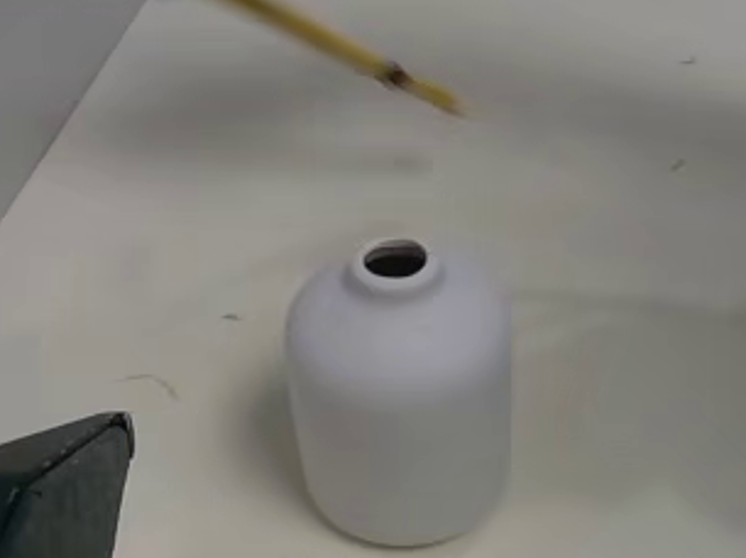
> What's the end-to-end length of the short rounded white vase? In centimetres, please. Digits only.
9.3
> How wide should I open the fingers to get around the short rounded white vase? In centimetres, please. Digits only.
6.2
